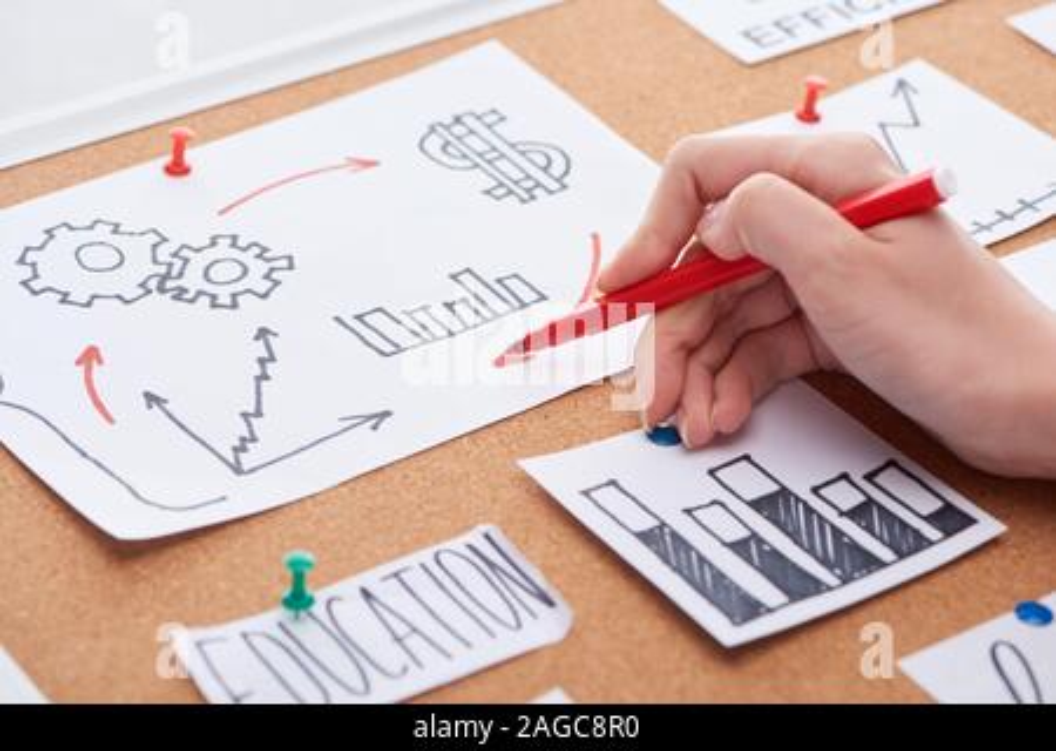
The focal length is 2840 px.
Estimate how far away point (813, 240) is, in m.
0.788
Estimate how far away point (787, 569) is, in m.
0.771
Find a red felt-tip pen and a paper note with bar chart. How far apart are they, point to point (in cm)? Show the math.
Red felt-tip pen: pixel (721, 268), depth ≈ 81.7 cm
Paper note with bar chart: pixel (766, 515), depth ≈ 78.8 cm
Gap across the image ≈ 7.0 cm
Depth gap = 81.7 - 78.8 = 2.9 cm
Total distance = √(gap across the image² + depth gap²) = √(7.0² + 2.9²) = 7.6 cm
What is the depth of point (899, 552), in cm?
78.1
